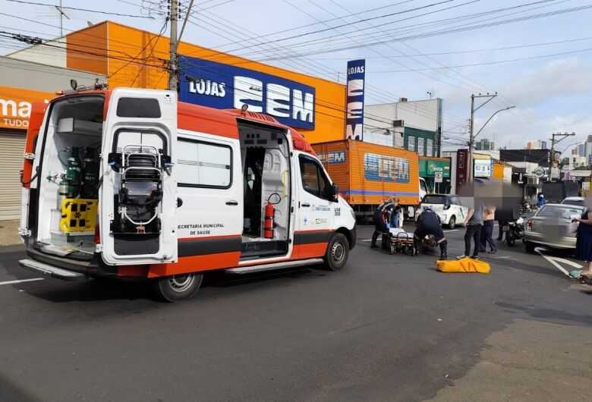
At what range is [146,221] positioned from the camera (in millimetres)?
5320

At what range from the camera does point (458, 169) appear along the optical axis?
43156mm

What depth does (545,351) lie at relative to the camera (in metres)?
4.84

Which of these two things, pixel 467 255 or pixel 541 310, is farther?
pixel 467 255

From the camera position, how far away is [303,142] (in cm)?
825

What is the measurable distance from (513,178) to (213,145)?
3704cm

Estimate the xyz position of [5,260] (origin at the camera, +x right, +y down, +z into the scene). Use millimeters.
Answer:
(-6084, 1249, 9211)

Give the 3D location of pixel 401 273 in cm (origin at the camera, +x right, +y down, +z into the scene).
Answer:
(219, 150, 910)

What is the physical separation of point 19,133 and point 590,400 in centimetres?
1789

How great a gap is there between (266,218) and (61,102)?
12.4ft

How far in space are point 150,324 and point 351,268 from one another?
5.07m

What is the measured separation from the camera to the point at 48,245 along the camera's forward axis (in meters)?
6.15

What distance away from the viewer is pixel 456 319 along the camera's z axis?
5996 mm

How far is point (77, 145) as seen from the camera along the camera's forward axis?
6820 mm

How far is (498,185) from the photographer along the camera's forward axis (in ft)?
37.1

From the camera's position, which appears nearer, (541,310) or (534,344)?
(534,344)

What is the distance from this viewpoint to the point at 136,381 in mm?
3734

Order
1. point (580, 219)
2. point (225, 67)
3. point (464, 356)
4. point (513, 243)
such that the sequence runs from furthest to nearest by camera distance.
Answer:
point (225, 67)
point (513, 243)
point (580, 219)
point (464, 356)

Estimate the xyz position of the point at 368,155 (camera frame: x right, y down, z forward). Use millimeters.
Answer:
(3285, -2047, 19922)

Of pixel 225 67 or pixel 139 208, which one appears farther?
pixel 225 67

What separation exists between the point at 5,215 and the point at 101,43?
845cm

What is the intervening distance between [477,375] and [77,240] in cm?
567

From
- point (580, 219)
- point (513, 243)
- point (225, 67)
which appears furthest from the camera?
point (225, 67)
